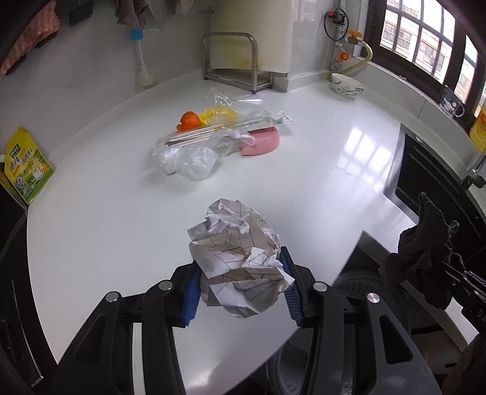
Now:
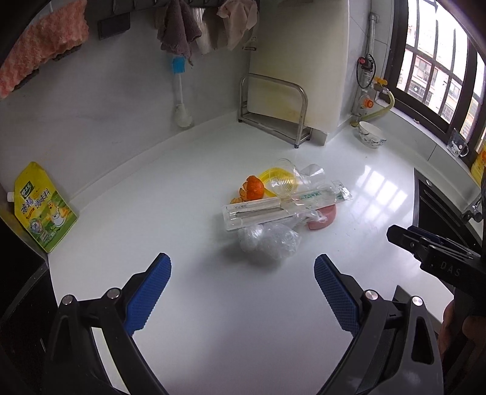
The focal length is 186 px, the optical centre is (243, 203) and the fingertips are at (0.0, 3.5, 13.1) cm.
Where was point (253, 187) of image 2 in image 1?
[185, 119]
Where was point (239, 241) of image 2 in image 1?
[160, 162]
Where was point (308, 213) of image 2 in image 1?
[227, 132]
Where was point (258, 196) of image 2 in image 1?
[190, 126]
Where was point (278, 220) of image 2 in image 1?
[199, 142]
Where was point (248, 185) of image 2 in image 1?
[182, 118]
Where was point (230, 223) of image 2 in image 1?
[157, 150]
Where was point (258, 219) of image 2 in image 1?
[182, 144]
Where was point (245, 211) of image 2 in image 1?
[175, 140]
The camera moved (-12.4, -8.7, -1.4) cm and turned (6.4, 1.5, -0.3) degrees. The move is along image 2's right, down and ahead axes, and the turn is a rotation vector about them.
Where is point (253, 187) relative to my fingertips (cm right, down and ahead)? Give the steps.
In image 1: (185, 119)
Lens distortion: too large to triangulate
Depth ≈ 31.5 cm
Right of the camera = (x - centre x) · depth / focal length = (253 - 243) · 31.5 / 186 = 1.7 cm
Down from the camera = (y - centre y) · depth / focal length = (187 - 203) · 31.5 / 186 = -2.7 cm
From the fingertips = (right, down, depth) - fingertips = (1.7, -2.7, 31.5) - (0.0, 3.5, 13.1) = (1.7, -6.2, 18.4) cm
Between the fingers? no
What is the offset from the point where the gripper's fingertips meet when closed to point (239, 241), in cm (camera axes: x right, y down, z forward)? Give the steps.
In image 1: (160, 162)
Lens distortion: too large to triangulate
Depth ≈ 26.4 cm
Right of the camera = (x - centre x) · depth / focal length = (239 - 243) · 26.4 / 186 = -0.6 cm
Down from the camera = (y - centre y) · depth / focal length = (241 - 203) · 26.4 / 186 = 5.4 cm
From the fingertips = (right, down, depth) - fingertips = (-0.6, 5.4, 26.4) - (0.0, 3.5, 13.1) = (-0.6, 1.9, 13.3) cm
Between the fingers? no
